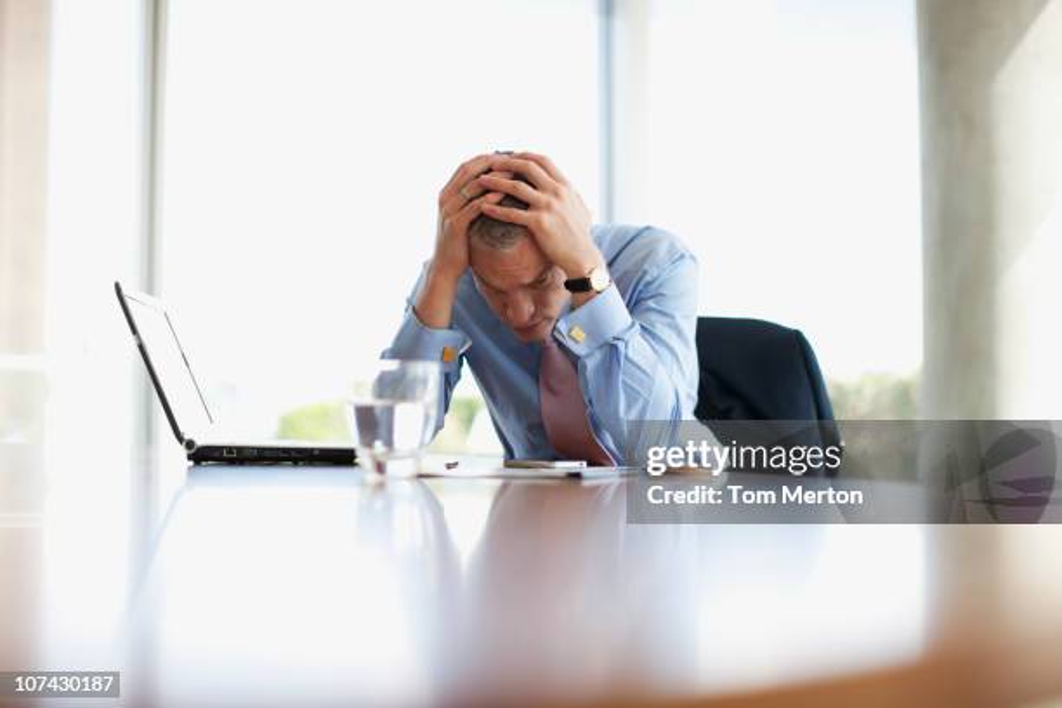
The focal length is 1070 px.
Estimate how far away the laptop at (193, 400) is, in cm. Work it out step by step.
Endpoints: (114, 282), (355, 464)
Real size ~ 44.5 cm
Size in pixels = sqrt((355 - 114)**2 + (464 - 282)**2) = 302 px
Depth = focal length * real size / size in pixels = 1070 * 44.5 / 302 = 157.7 cm
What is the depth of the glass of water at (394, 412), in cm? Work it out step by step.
Endpoints: (392, 359), (392, 477)
Real size ~ 12.4 cm
Size in pixels = 477 - 359 = 118 px
Depth = focal length * real size / size in pixels = 1070 * 12.4 / 118 = 112.4 cm
